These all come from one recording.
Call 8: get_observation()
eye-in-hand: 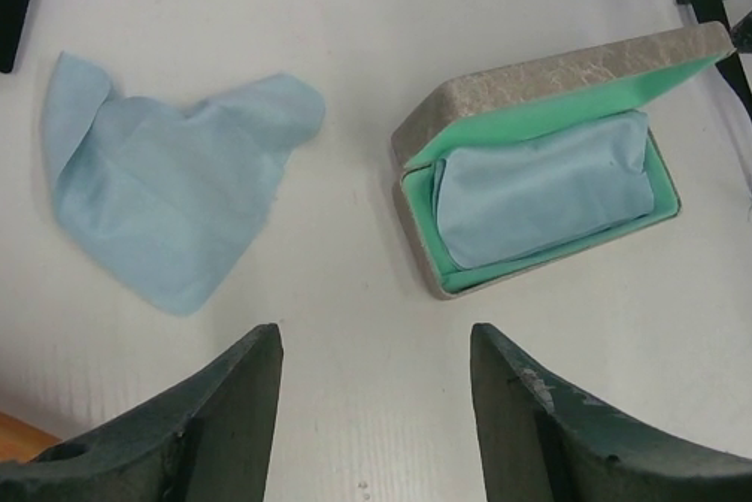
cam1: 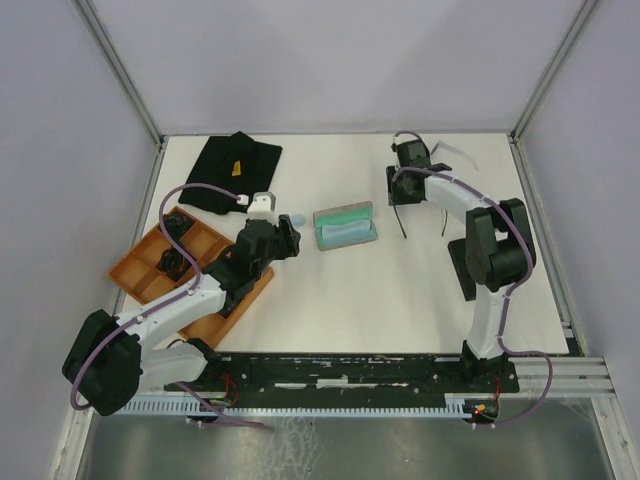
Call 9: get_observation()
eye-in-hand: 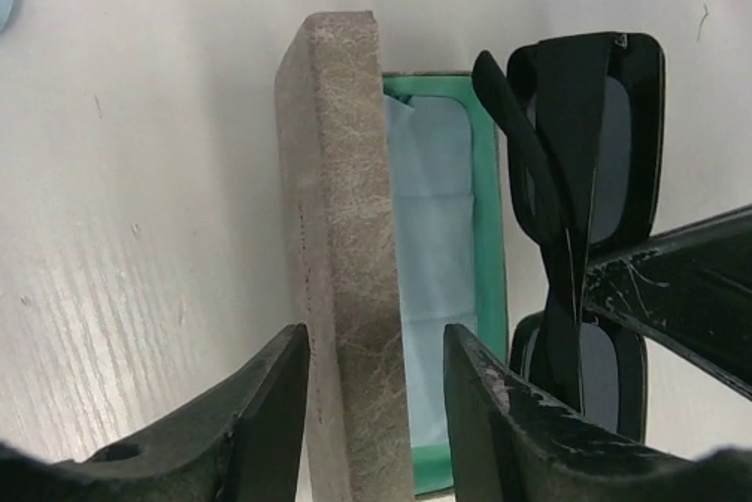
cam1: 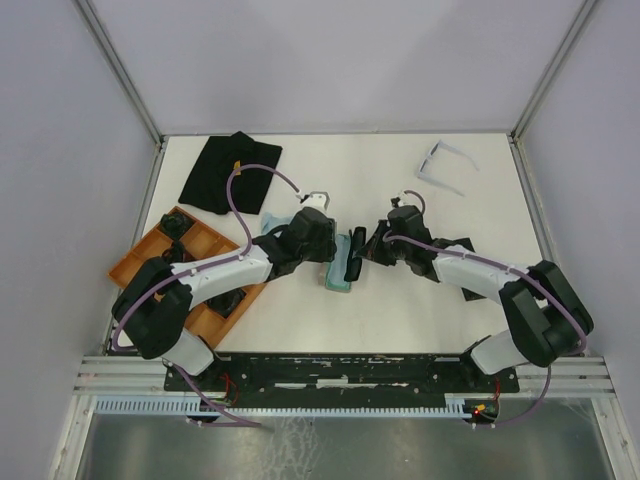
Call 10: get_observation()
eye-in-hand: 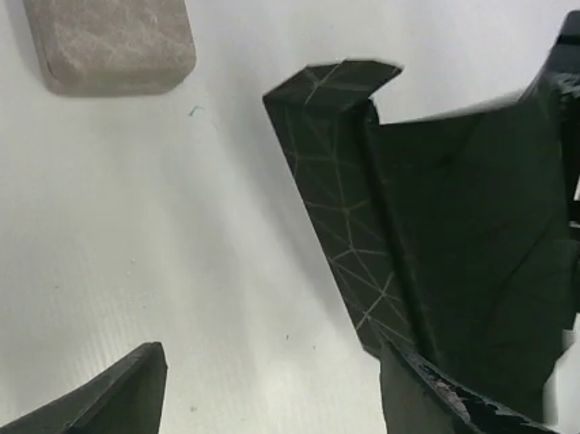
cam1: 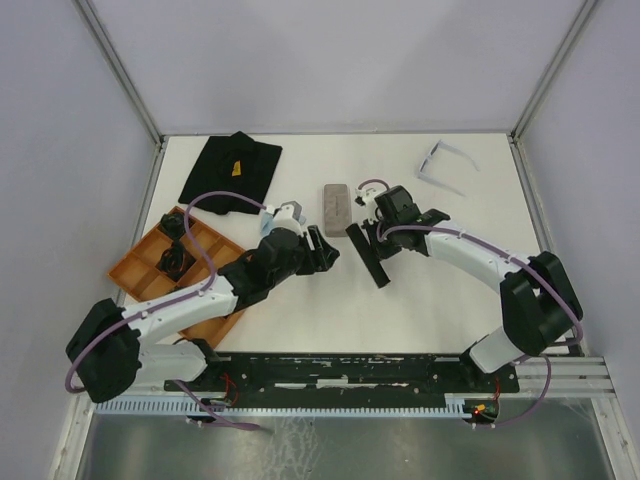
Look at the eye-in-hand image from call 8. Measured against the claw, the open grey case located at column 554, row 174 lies right.
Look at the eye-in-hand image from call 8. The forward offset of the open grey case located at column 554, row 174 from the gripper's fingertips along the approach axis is 16.0cm.
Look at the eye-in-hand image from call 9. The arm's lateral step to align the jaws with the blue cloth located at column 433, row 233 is 2.3cm right.
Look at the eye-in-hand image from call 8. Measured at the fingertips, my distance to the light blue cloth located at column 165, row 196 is 14.5cm.
